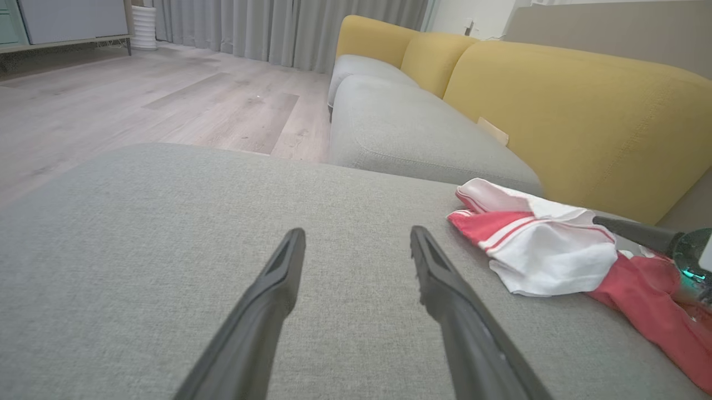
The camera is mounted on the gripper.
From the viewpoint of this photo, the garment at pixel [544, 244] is 27 cm away.
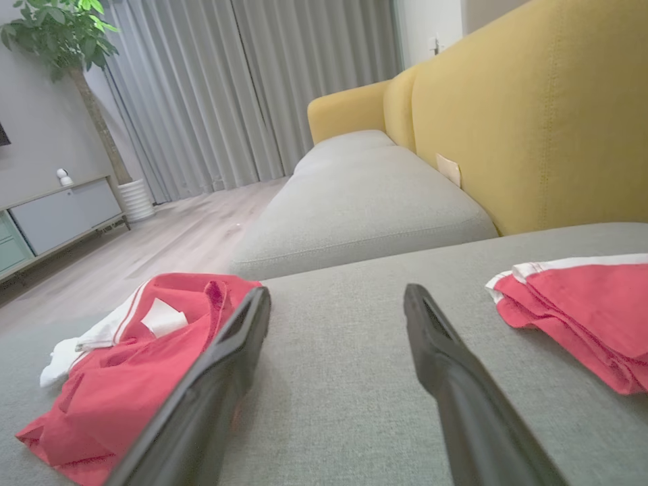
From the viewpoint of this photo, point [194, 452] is 6 cm away.
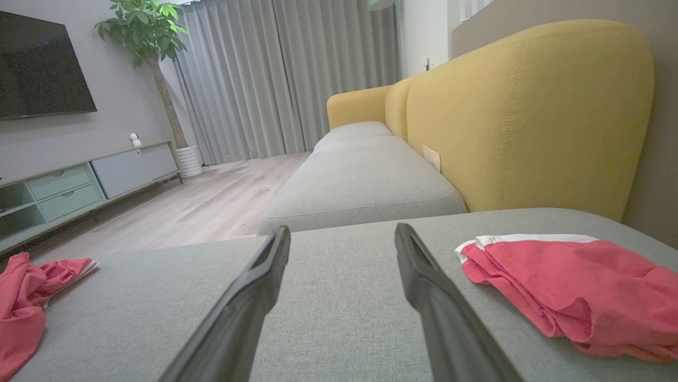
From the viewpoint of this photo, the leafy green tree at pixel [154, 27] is 260 cm away.
